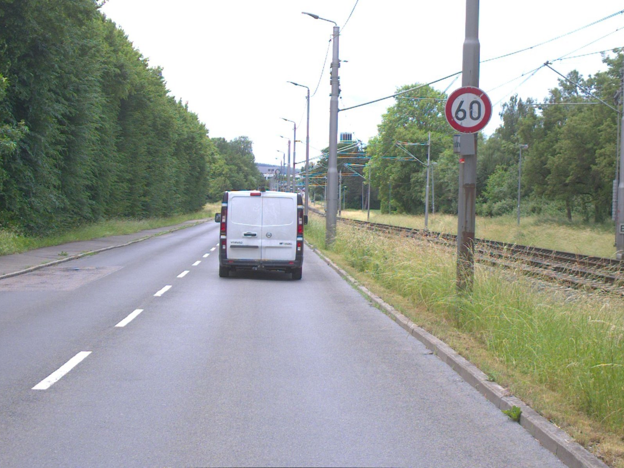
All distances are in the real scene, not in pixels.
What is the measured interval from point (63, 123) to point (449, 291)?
111 ft

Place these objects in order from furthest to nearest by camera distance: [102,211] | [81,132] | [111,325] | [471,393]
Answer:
1. [102,211]
2. [81,132]
3. [111,325]
4. [471,393]

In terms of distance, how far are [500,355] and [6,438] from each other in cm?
635

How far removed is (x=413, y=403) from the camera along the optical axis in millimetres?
10886

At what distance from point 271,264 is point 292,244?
62cm

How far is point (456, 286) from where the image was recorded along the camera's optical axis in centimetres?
1610

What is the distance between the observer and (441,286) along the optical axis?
19709 mm

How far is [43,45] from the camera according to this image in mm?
46941

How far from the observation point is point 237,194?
28306 millimetres

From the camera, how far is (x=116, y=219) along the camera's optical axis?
7023 cm

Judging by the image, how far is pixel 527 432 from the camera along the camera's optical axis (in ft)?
30.7

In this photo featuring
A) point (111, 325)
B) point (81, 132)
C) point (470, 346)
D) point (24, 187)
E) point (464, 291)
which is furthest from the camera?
point (81, 132)

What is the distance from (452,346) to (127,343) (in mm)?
3653

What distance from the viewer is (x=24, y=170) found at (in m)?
45.7

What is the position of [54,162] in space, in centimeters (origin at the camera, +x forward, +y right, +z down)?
(4940, -954, -266)

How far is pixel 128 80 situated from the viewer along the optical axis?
72.8 m

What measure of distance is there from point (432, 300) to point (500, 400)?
31.5 feet

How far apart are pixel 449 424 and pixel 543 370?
2639 millimetres

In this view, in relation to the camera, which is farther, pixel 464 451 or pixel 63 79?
pixel 63 79

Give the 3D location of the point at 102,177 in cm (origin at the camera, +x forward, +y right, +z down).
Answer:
(6865, -1078, -289)

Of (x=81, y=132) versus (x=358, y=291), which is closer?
(x=358, y=291)

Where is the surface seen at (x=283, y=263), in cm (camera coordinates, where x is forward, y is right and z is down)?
(2831, -60, 61)

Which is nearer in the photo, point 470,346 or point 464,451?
point 464,451
